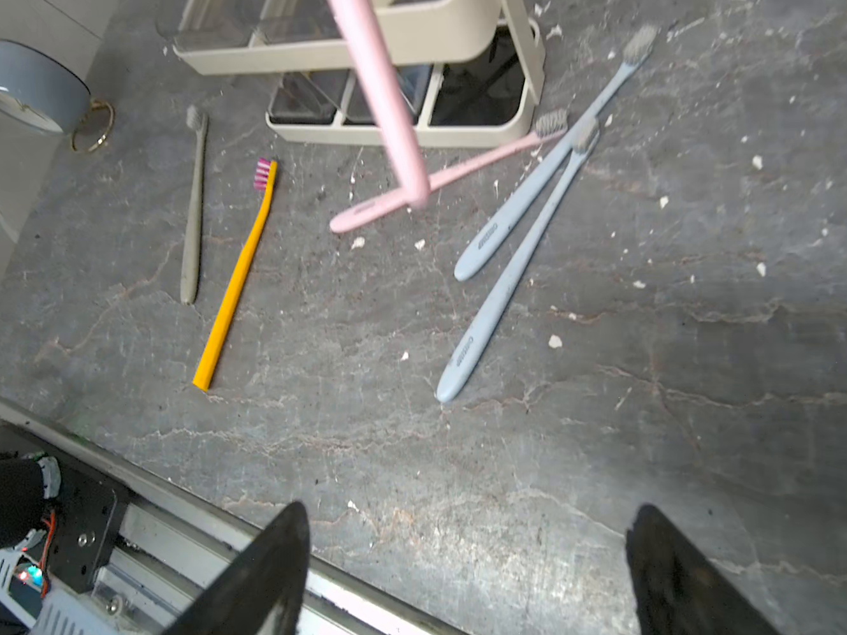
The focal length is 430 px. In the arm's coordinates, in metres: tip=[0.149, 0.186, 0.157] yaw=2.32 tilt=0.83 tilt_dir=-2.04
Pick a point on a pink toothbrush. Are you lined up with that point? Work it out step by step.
Pink toothbrush: at (373, 208)
Spot straight below the gripper: (577, 465)
Gap right in the picture ≈ -0.134 m
Gap up in the picture ≈ 0.156 m
Picture right, in the arm's axes = (cos(yaw), sin(yaw)) = (cos(2.32), sin(2.32)) = (-0.681, 0.732)
Picture up, in the arm's axes = (-sin(yaw), cos(yaw)) = (-0.732, -0.681)
Move = gap right × picture right + gap up × picture up = -0.134 × (-0.681, 0.732) + 0.156 × (-0.732, -0.681) = (-0.023, -0.204) m
New position = tip + move = (0.149, 0.186) + (-0.023, -0.204) = (0.126, -0.018) m
Distance to move = √((-0.023)² + (-0.204)²) = 0.205 m
Lined up (within 0.02 m)? 0.205 ≥ 0.02, so no
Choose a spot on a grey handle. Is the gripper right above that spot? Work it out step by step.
Grey handle: at (190, 264)
Spot straight below the gripper: (577, 465)
Gap right in the picture ≈ -0.312 m
Gap up in the picture ≈ 0.136 m
Picture right, in the arm's axes = (cos(yaw), sin(yaw)) = (cos(2.32), sin(2.32)) = (-0.681, 0.732)
Picture up, in the arm's axes = (-sin(yaw), cos(yaw)) = (-0.732, -0.681)
Move = gap right × picture right + gap up × picture up = -0.312 × (-0.681, 0.732) + 0.136 × (-0.732, -0.681) = (0.113, -0.321) m
New position = tip + move = (0.149, 0.186) + (0.113, -0.321) = (0.262, -0.135) m
Distance to move = √(0.113² + (-0.321)²) = 0.340 m
Lined up (within 0.02 m)? 0.340 ≥ 0.02, so no
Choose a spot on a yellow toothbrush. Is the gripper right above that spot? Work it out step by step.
Yellow toothbrush: at (267, 166)
Spot straight below the gripper: (577, 465)
Gap right in the picture ≈ -0.234 m
Gap up in the picture ≈ 0.202 m
Picture right, in the arm's axes = (cos(yaw), sin(yaw)) = (cos(2.32), sin(2.32)) = (-0.681, 0.732)
Picture up, in the arm's axes = (-sin(yaw), cos(yaw)) = (-0.732, -0.681)
Move = gap right × picture right + gap up × picture up = -0.234 × (-0.681, 0.732) + 0.202 × (-0.732, -0.681) = (0.011, -0.309) m
New position = tip + move = (0.149, 0.186) + (0.011, -0.309) = (0.160, -0.123) m
Distance to move = √(0.011² + (-0.309)²) = 0.309 m
Lined up (within 0.02 m)? 0.309 ≥ 0.02, so no
